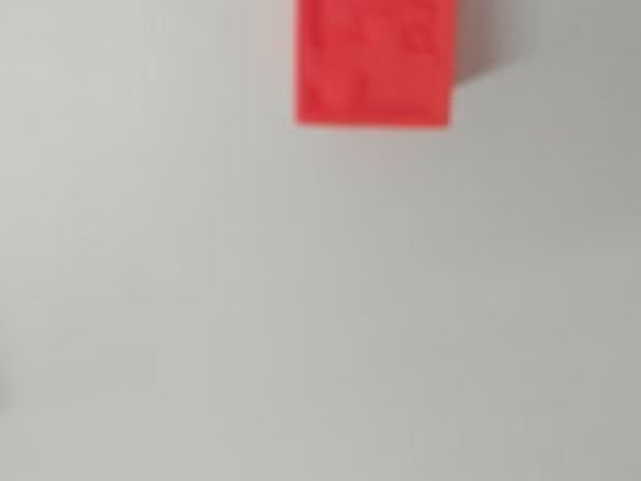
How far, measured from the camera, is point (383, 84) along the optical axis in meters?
0.359

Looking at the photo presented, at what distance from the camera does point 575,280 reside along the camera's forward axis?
43.2cm

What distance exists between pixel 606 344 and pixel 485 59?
133 millimetres

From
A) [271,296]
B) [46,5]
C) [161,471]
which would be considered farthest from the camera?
[161,471]

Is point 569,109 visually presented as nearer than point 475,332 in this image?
Yes

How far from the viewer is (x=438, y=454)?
0.463 meters

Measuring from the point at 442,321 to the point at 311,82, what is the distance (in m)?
0.132

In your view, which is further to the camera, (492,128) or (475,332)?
(475,332)

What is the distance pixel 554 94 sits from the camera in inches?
16.00

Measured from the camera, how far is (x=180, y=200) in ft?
1.409

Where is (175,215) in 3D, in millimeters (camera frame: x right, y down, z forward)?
(-58, -10, 432)

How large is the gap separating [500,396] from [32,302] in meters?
0.200

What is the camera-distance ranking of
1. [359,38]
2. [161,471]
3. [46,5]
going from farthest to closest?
[161,471] > [46,5] > [359,38]

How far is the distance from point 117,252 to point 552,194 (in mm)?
179

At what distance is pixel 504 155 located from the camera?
16.37 inches

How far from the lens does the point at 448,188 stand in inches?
16.60

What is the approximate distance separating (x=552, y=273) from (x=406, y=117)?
0.112 metres

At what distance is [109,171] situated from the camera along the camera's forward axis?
0.427 metres

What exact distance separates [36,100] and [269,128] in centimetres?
9.1

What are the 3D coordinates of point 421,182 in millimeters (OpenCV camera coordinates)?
(41, -23, 422)

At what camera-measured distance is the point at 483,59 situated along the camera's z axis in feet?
1.323

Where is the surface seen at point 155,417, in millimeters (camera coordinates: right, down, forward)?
(-70, 75, 463)

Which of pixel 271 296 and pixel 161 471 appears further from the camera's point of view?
pixel 161 471
